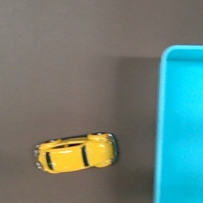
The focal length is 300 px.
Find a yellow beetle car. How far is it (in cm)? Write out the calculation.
Pixel: (76, 154)
Edge pixels: (36, 158), (116, 147)
Span in pixels = √((116 - 36)² + (158 - 147)²) = 81 px
Physical span ≈ 11.2 cm
Distance from the camera = focal length · physical span / span in pixels = 300 · 11.2 / 81 = 41.5 cm
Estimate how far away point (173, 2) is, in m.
0.384
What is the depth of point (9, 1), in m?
0.385
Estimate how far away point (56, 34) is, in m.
0.394
